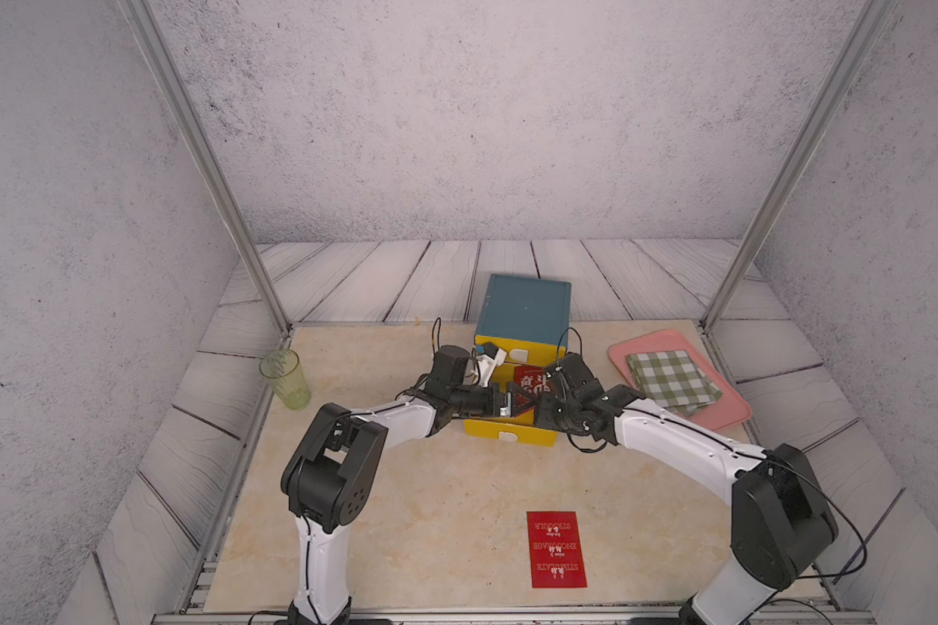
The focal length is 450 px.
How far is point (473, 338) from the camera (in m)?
0.918
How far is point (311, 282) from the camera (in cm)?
117.0
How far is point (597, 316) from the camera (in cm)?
126.6
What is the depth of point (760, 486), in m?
0.458
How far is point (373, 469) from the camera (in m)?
0.559
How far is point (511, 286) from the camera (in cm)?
100.5
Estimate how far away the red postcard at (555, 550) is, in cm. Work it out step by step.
Real size ≈ 10.3 cm
Opposite edges: (528, 551), (582, 548)
Apparent size = √((582 − 528)² + (551 − 548)²) = 54 px
Distance = focal length × real size / apparent size = 450 × 10.3 / 54 = 85.8 cm
